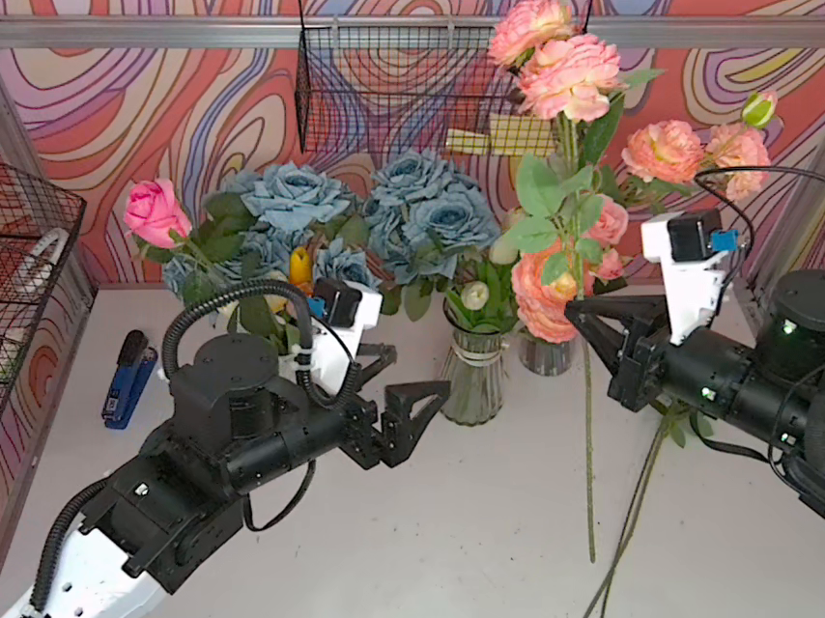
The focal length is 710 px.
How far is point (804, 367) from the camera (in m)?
0.441
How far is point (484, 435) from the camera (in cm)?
102.5
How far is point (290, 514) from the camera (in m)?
0.578
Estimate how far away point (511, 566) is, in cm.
91.1
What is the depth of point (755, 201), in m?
1.155
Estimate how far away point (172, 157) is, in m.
1.077
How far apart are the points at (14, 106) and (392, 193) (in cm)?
59.4
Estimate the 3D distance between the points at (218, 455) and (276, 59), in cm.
67.9
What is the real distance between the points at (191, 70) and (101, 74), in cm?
12.2
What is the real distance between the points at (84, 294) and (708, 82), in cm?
105.0
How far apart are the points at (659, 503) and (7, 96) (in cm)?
105.9
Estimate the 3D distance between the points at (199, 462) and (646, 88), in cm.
84.4
